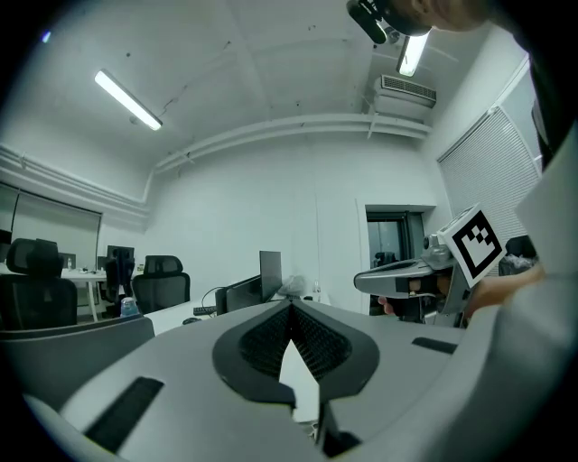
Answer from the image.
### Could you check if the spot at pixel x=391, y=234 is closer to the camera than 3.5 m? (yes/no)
Yes.

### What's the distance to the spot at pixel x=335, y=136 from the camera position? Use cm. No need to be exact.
About 180 cm.

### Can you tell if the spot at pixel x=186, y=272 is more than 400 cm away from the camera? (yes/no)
No.

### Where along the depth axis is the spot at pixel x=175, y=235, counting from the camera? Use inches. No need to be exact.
About 81 in.

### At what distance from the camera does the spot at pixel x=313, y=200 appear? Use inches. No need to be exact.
About 67 in.

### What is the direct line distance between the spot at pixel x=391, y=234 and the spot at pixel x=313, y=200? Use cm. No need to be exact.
About 128 cm.

